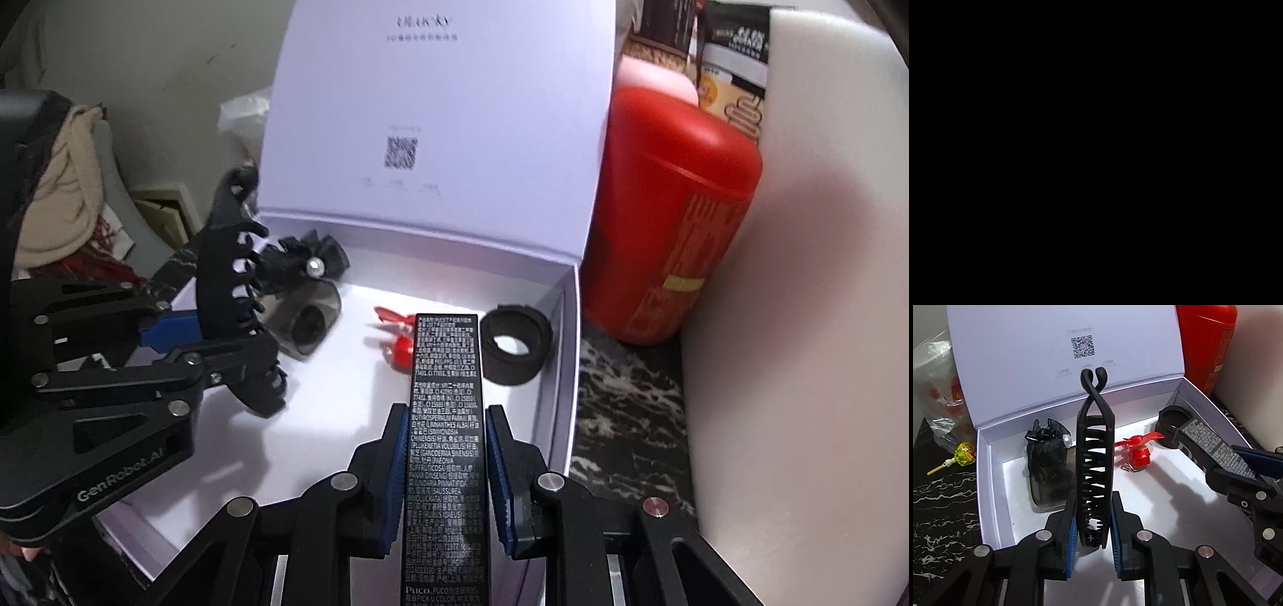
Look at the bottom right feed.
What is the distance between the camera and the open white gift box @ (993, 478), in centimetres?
15.9 cm
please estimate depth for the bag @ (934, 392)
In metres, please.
0.142 m
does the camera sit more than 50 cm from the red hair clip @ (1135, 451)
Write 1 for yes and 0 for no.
0
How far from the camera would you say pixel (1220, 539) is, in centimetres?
15.4 cm
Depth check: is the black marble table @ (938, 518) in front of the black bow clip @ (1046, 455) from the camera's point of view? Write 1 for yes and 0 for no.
0
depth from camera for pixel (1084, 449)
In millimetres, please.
78 mm
